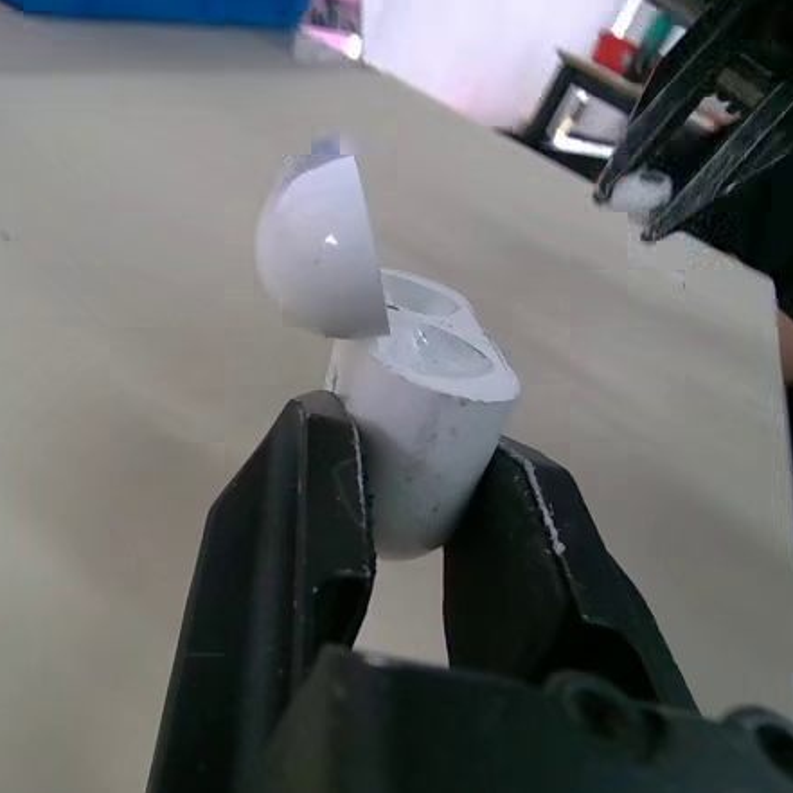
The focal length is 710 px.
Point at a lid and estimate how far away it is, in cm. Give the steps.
Pixel: (317, 261)
Edges: (300, 157), (330, 336)
Size in the image = sqrt((330 - 300)^2 + (336 - 157)^2) = 181 px
Actual size: about 2.0 cm
Distance = focal length * actual size / size in the image = 710 * 2.0 / 181 = 7.8 cm
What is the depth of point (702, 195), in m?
0.183
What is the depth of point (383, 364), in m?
0.077
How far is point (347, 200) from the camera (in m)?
0.072
